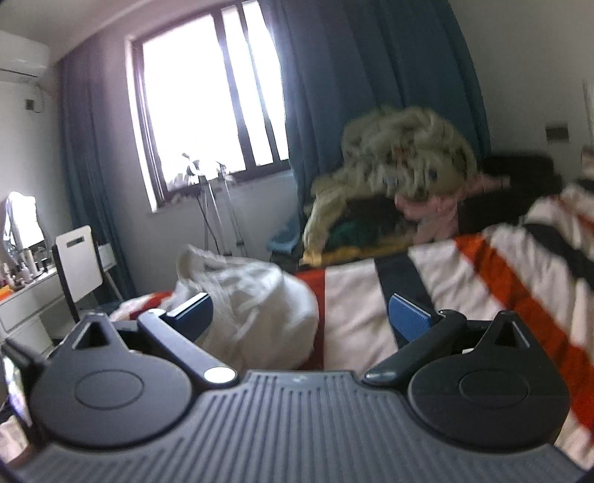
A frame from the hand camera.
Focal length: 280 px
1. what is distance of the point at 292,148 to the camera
1.54 m
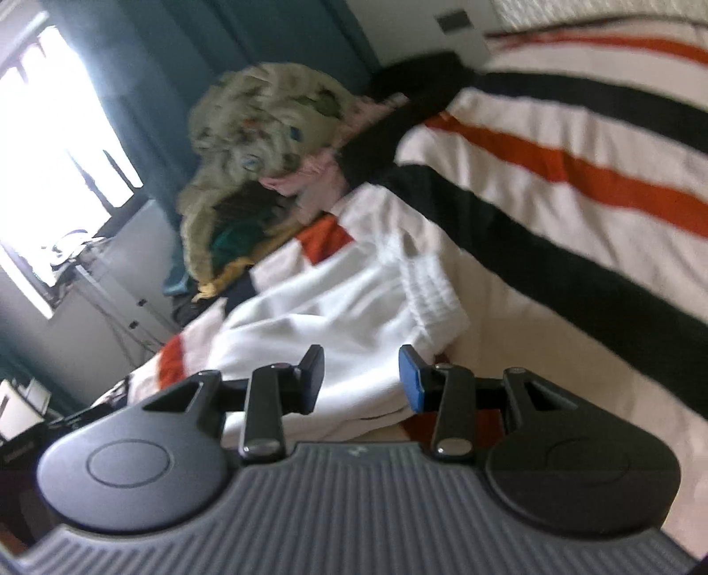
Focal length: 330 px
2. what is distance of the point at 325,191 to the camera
1.15 m
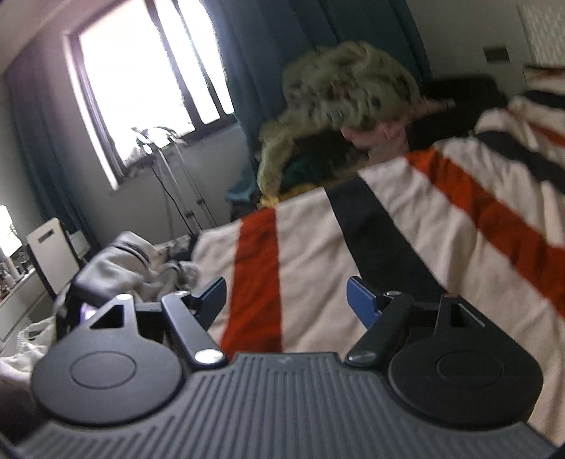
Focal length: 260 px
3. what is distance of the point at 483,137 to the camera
0.48 m
